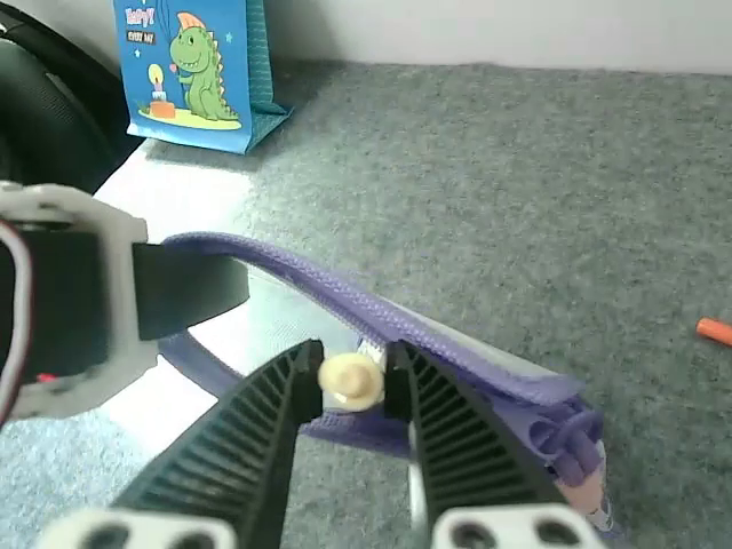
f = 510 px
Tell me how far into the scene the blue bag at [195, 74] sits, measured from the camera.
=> The camera sees the blue bag at [195, 74] at a depth of 513 mm.
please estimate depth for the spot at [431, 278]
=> The spot at [431, 278] has a depth from the camera of 369 mm.
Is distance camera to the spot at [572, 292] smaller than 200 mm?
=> no
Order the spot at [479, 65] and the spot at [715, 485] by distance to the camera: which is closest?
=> The nearer to the camera, of the spot at [479, 65] and the spot at [715, 485], is the spot at [715, 485].
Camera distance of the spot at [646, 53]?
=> The spot at [646, 53] lies at roughly 403 mm from the camera.
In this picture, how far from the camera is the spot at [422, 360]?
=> The z-distance from the camera to the spot at [422, 360] is 125 mm.
